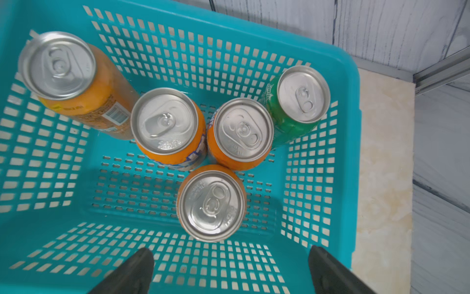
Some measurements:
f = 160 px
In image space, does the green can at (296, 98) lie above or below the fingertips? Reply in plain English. The green can at (296, 98) appears above the fingertips in the shot.
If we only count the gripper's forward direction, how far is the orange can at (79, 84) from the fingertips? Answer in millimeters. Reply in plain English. Still 78 mm.
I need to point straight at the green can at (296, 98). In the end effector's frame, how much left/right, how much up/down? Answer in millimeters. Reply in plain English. The in-plane displacement from the gripper axis to the green can at (296, 98) amounts to 61 mm to the right and 63 mm up.
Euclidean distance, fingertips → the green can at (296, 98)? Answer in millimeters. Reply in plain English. 136 mm away.
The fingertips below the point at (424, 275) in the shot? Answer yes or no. No.
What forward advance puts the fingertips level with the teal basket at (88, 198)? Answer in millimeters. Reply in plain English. Estimated 114 mm.
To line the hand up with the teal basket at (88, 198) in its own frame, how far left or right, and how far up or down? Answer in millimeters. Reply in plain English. Move 198 mm to the left and 61 mm down.
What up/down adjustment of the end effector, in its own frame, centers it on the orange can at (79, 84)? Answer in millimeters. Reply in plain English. I'd say 78 mm up.
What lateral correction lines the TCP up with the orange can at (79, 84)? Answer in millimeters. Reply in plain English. 123 mm to the left, approximately.
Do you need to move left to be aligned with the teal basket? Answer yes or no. yes
